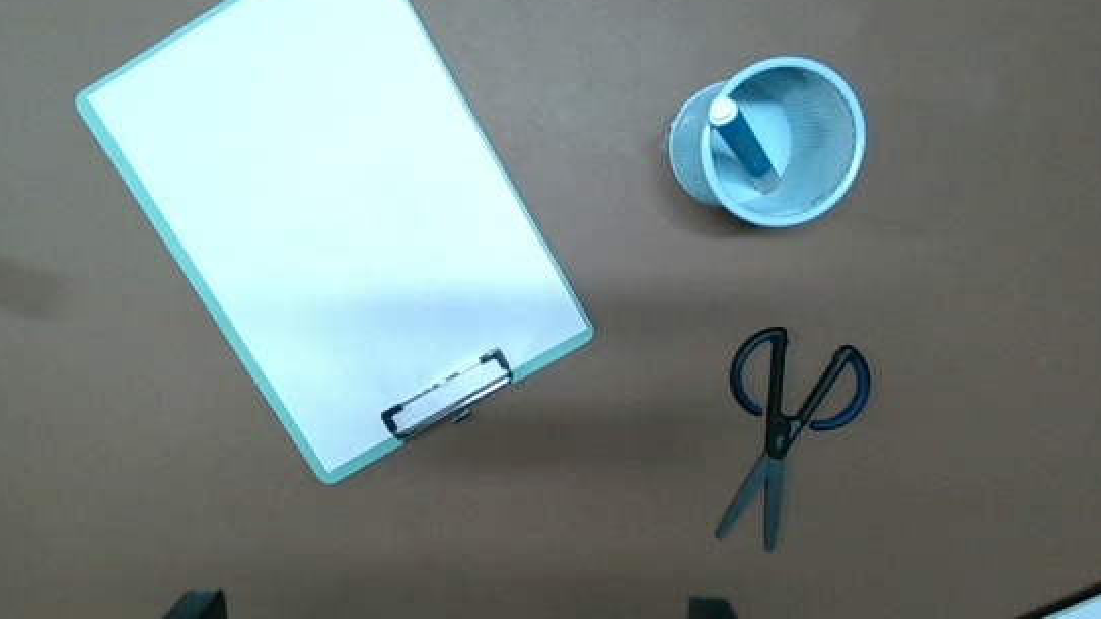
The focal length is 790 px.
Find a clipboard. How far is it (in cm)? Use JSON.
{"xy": [297, 143], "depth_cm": 51.4}
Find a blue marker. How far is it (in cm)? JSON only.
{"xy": [728, 122], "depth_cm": 40.7}
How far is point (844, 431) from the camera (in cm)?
55.4
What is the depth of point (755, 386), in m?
0.547
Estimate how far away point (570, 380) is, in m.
0.547
